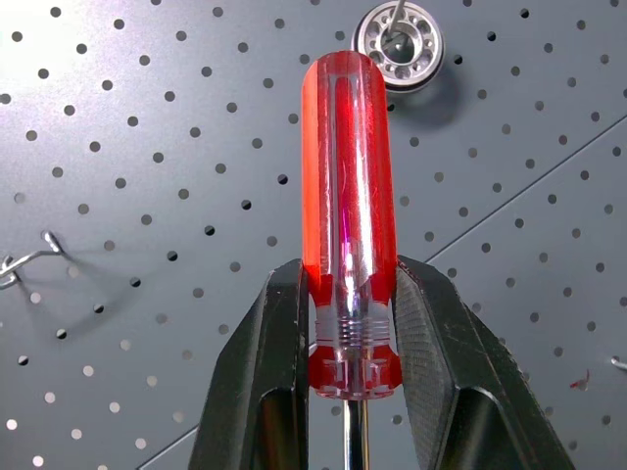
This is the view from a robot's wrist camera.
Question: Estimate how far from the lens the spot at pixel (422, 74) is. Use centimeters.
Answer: 23.2 centimeters

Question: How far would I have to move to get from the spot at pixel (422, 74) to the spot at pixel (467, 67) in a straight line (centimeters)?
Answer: 4.3 centimeters

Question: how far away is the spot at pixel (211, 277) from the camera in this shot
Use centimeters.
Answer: 24.8 centimeters

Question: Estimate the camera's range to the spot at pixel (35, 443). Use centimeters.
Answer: 24.6 centimeters

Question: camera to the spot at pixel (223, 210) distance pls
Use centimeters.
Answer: 24.8 centimeters

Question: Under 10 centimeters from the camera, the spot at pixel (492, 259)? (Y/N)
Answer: N

